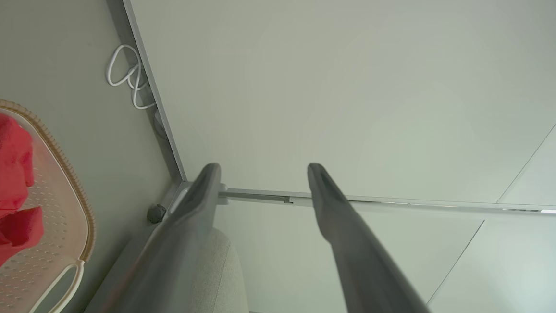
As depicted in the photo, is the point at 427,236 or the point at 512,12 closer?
the point at 512,12

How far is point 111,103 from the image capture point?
626 millimetres

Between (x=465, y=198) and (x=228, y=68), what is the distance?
3.030 feet

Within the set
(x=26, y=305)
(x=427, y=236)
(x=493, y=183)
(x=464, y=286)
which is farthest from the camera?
(x=464, y=286)

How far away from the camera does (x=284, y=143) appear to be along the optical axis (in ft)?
2.569

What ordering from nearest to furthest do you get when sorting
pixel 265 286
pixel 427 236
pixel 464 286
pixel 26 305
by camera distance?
1. pixel 26 305
2. pixel 427 236
3. pixel 464 286
4. pixel 265 286

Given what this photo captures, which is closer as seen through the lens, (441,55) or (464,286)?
(441,55)

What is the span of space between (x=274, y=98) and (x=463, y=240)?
3.099 feet

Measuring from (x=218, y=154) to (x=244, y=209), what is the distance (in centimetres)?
30.1

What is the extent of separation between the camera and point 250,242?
1141 millimetres

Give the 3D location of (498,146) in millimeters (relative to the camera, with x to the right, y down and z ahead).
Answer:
(674, -31, 706)

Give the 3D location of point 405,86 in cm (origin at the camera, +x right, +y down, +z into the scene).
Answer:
(34.6, -18.9, 63.3)

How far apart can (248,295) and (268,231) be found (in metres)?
0.677

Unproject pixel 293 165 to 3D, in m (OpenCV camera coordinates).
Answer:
(0.056, 0.032, 0.839)

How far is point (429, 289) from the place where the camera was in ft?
3.845

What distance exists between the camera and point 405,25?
1.794 feet

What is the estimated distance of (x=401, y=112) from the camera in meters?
0.678

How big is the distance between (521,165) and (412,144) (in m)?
0.365

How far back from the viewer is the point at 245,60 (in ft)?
2.072

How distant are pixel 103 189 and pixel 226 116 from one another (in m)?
0.399

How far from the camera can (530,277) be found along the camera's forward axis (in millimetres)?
1004

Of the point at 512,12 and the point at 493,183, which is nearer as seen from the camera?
the point at 512,12

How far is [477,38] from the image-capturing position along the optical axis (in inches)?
21.46
